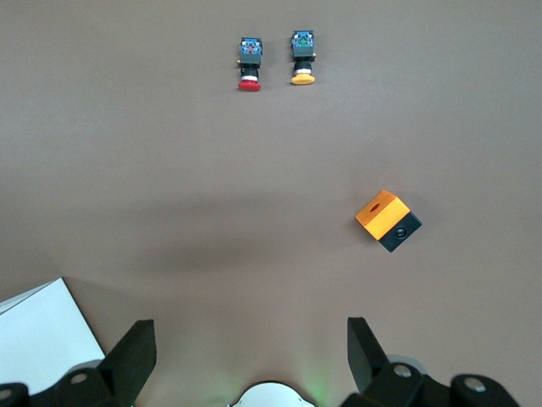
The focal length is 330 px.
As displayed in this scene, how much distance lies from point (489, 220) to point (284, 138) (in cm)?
40.8

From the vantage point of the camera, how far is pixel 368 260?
24.55 inches

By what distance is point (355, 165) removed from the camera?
588 millimetres

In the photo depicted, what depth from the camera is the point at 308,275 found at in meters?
0.634

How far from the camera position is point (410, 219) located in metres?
0.531

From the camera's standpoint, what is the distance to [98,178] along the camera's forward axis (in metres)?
0.608

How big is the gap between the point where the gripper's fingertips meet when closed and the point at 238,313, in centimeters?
51.9

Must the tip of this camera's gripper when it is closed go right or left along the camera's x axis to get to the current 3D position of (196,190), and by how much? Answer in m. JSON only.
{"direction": "left", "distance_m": 0.132}

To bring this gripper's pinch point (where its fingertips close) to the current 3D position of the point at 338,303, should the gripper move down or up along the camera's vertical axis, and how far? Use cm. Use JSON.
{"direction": "down", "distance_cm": 13.4}

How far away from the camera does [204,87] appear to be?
570 mm

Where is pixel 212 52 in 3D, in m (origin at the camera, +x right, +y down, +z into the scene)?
(-0.104, -0.260, 0.558)

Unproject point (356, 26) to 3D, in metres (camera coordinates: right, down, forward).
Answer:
(0.138, -0.296, 0.541)

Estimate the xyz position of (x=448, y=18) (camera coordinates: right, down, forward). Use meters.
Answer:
(0.288, -0.307, 0.533)

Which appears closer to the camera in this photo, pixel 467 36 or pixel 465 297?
pixel 467 36

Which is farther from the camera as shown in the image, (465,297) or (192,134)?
(465,297)

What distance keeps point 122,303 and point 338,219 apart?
462mm

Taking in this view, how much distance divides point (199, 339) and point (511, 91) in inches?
29.02

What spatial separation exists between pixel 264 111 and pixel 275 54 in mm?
96

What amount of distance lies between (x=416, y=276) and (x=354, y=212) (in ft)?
0.582

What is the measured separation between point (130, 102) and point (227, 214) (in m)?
0.263

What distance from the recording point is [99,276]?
0.647m

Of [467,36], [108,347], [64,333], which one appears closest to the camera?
[467,36]

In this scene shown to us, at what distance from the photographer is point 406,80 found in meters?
0.556

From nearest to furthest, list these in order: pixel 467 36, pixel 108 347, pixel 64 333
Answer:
pixel 467 36, pixel 64 333, pixel 108 347

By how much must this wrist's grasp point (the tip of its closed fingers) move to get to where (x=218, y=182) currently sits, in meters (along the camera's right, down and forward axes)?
(-0.090, -0.100, 0.439)

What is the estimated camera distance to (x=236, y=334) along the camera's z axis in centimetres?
66.5

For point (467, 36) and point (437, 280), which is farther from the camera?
point (437, 280)
